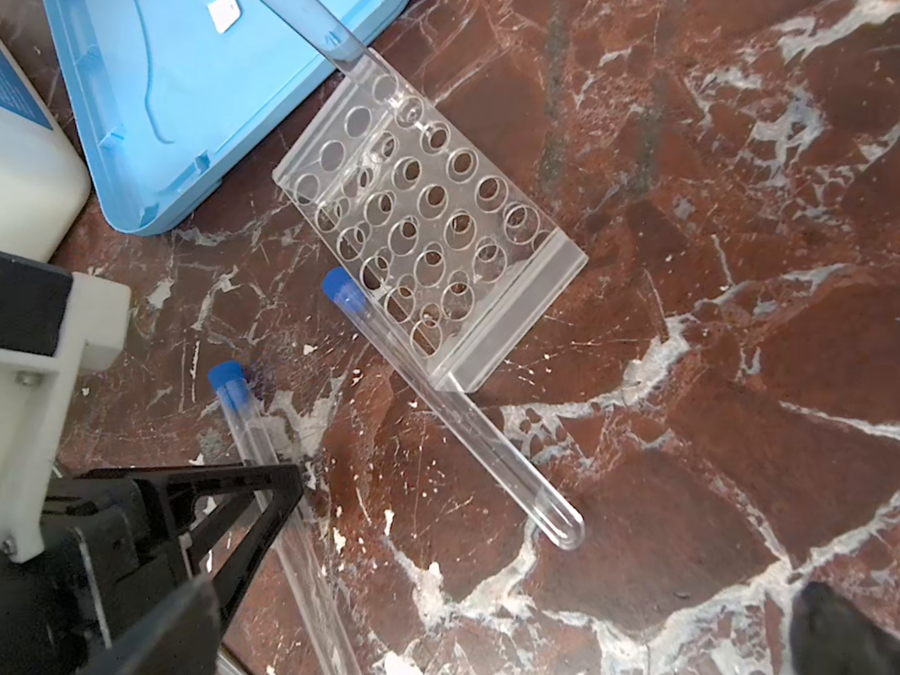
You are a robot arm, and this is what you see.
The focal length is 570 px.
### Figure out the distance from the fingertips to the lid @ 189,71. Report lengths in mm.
369

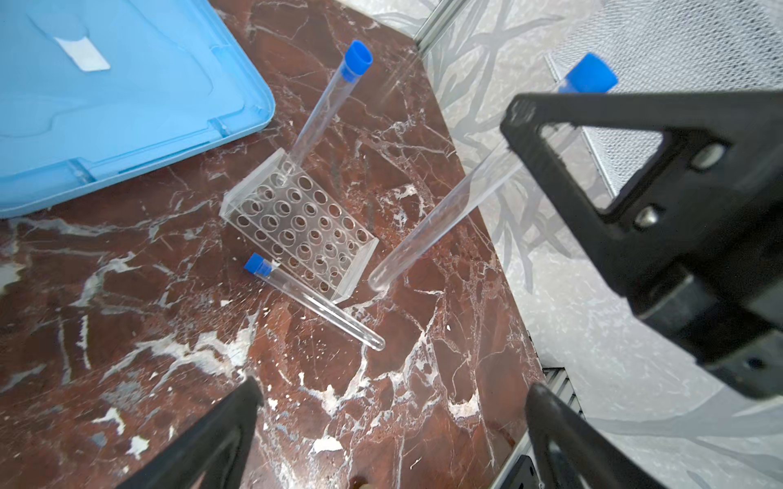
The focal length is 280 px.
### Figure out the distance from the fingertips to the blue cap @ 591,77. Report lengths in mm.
137

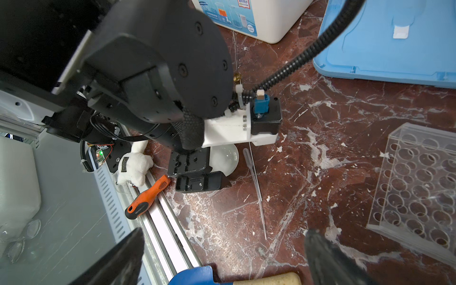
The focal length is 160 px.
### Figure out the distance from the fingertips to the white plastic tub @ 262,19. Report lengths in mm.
363

